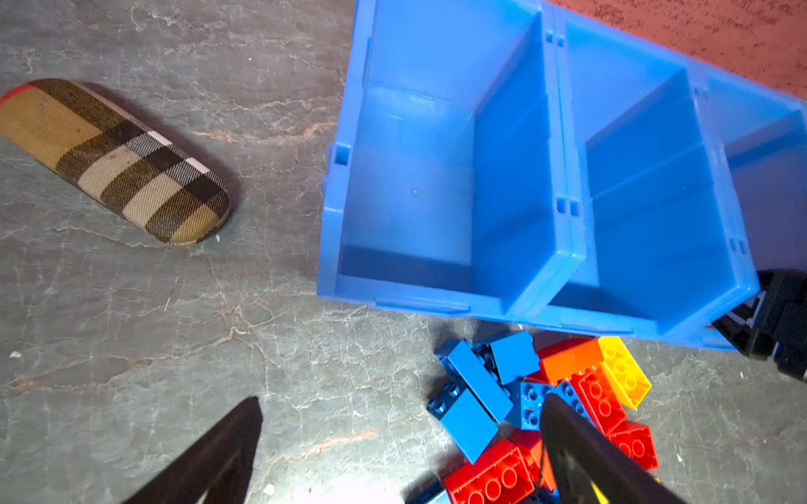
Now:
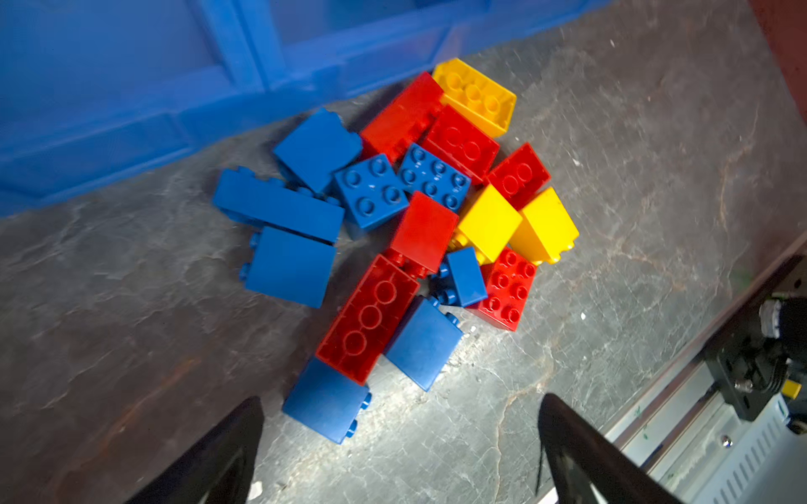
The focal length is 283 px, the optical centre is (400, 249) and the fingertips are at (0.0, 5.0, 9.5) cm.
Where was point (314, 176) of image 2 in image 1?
[505, 373]
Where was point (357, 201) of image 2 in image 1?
[527, 410]
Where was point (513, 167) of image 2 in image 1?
[630, 439]
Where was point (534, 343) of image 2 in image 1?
out of view
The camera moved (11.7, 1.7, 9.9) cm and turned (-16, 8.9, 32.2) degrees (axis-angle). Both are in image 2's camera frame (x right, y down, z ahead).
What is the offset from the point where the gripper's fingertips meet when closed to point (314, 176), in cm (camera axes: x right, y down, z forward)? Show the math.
In image 1: (505, 373)
Lens distortion: small
With the camera's turn undone = (505, 373) rotated by (16, -8.9, -32.2) degrees = (479, 232)
Shift in x = 479 − 314 = 165 px
Pixels from centre = 479 − 400 = 79 px
Depth = (focal length × move right − pixels from centre × move ahead) ÷ shift = (283 × 11.7 − 79 × 9.9) ÷ 165 = (3311.1 − 782.1) ÷ 165 = 2529 ÷ 165 = 15.3 cm
Right of the camera ≈ -4.7 cm
Down from the camera ≈ -3.7 cm
From the fingertips = (right, down, depth) − fingertips = (-4.7, -3.7, 15.3) − (0.0, 5.0, 9.5) = (-4.7, -8.7, 5.8) cm
Between the fingers? no
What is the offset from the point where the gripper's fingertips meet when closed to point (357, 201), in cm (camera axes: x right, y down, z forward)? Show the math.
In image 1: (527, 410)
Lens distortion: small
With the camera's turn undone = (527, 410) rotated by (16, -8.9, -32.2) degrees = (508, 249)
Shift in x = 508 − 357 = 151 px
Pixels from centre = 508 − 400 = 108 px
Depth = (focal length × move right − pixels from centre × move ahead) ÷ shift = (283 × 11.7 − 108 × 9.9) ÷ 151 = (3311.1 − 1069.2) ÷ 151 = 2241.9 ÷ 151 = 14.8 cm
Right of the camera ≈ -2.3 cm
Down from the camera ≈ -2.3 cm
From the fingertips = (right, down, depth) − fingertips = (-2.3, -2.3, 14.8) − (0.0, 5.0, 9.5) = (-2.3, -7.3, 5.3) cm
Between the fingers? no
